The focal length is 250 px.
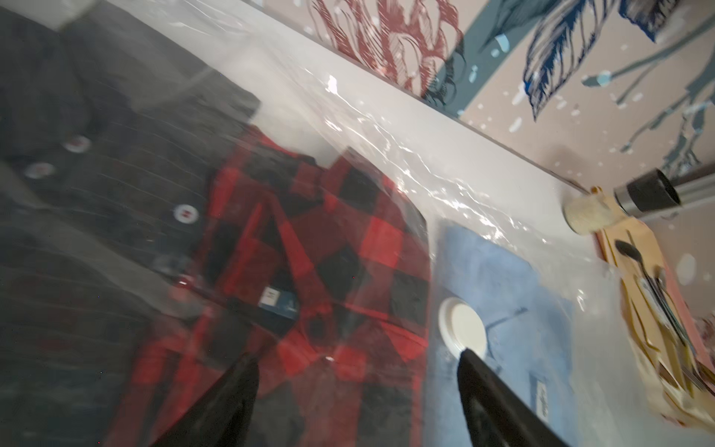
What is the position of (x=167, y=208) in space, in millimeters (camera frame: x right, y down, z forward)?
(-125, -7, 165)

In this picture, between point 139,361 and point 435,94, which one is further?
point 435,94

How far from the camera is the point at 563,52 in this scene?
0.38m

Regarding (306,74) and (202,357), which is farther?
(306,74)

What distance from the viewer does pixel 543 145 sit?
0.52 m

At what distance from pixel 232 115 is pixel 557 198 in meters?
0.57

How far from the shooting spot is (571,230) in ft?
1.53

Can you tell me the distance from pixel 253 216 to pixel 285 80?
175mm

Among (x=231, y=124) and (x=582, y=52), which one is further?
(x=582, y=52)

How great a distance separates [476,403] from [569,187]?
2.055 ft

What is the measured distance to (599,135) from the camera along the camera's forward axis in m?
0.51

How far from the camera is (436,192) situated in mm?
332

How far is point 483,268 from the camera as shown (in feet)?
0.95

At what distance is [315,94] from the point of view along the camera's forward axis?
0.978ft

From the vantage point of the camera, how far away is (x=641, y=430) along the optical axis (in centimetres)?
34.9

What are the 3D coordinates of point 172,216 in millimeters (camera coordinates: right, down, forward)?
(-121, -1, 165)

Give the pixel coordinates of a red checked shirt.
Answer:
[349,248]

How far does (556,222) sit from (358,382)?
46.2 centimetres
